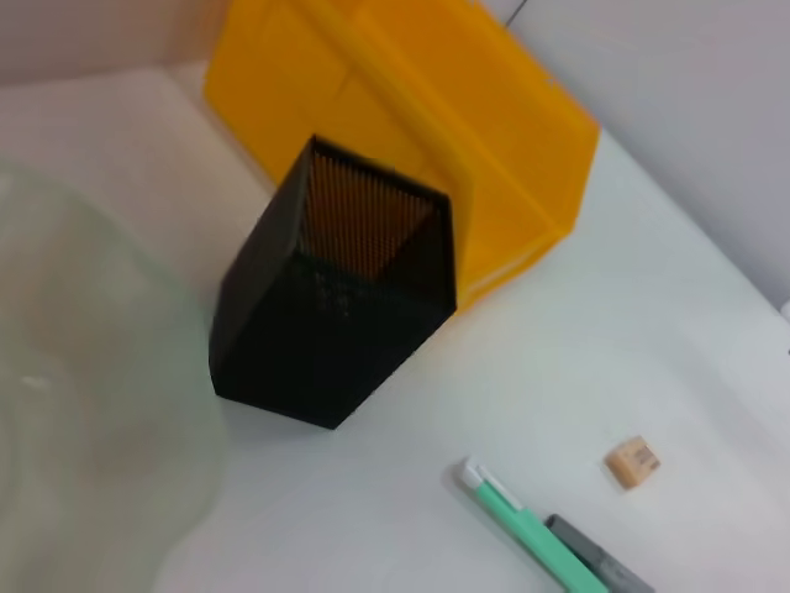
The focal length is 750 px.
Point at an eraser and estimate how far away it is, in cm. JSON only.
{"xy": [632, 458], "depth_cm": 47.7}
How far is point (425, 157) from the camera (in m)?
0.38
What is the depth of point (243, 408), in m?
0.37
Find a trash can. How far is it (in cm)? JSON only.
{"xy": [407, 111], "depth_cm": 37.2}
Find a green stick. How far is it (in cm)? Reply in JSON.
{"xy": [519, 526], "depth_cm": 39.6}
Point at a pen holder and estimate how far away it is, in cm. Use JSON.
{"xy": [333, 309], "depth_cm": 31.0}
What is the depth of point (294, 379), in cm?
34.7
